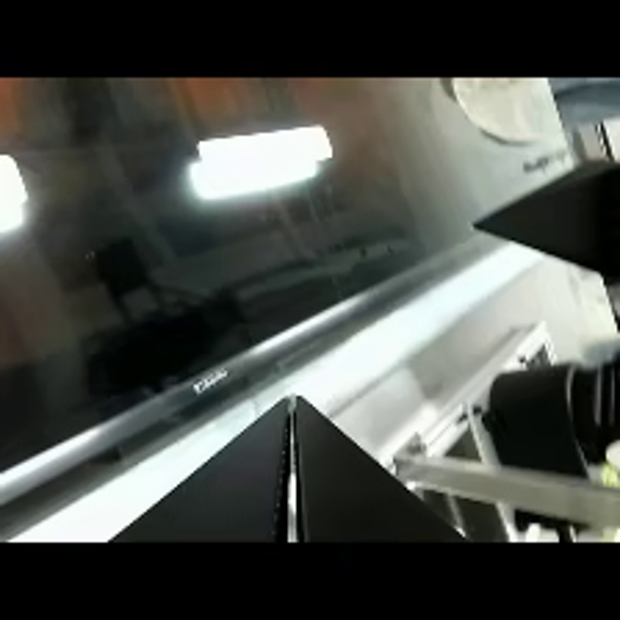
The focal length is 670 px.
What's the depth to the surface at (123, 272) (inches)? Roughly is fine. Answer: 14 in
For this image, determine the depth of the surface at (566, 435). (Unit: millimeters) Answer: 548 mm
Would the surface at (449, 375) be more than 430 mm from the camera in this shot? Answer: yes
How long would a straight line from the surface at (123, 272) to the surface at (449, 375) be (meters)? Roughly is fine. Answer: 0.34 m
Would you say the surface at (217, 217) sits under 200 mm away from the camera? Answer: no
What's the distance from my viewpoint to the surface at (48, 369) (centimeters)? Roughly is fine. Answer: 31 cm
